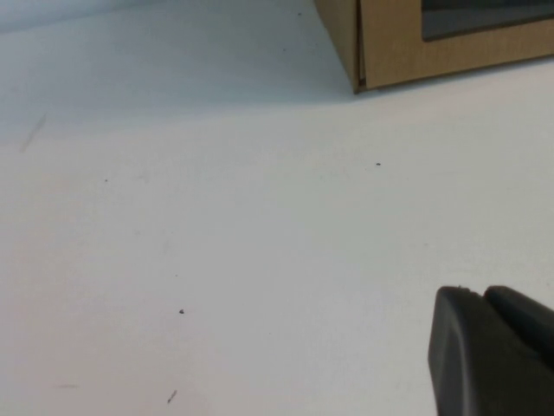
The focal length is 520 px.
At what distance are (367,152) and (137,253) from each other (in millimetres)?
173

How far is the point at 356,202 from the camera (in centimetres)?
33.7

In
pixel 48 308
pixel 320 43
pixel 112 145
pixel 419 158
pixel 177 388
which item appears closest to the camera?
pixel 177 388

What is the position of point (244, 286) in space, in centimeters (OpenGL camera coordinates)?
(-1.5, -4.1, -30.0)

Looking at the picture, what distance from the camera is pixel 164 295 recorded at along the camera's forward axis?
303 mm

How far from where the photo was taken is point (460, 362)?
0.088m

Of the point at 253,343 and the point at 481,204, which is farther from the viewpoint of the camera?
the point at 481,204

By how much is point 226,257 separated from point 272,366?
0.079 meters

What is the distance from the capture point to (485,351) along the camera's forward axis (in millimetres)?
87

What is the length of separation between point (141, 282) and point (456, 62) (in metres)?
0.290

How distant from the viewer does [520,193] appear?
323 mm

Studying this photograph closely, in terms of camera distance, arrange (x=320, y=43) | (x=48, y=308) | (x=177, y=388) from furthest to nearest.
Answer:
(x=320, y=43) > (x=48, y=308) > (x=177, y=388)

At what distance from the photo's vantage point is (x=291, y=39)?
1.731ft

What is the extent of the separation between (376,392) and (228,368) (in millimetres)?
73

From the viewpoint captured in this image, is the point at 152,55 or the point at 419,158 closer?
the point at 419,158

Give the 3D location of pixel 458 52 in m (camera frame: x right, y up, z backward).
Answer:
(0.144, 0.125, -0.406)

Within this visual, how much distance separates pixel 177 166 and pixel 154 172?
0.67 inches

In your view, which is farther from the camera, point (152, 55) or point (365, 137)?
point (152, 55)

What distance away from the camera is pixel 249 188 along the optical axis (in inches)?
14.25

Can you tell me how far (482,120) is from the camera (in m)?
0.382

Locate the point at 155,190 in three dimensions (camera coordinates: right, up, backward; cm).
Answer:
(-8.3, 1.8, -37.5)

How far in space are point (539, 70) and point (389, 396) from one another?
1.019ft

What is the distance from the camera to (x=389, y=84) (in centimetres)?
41.8
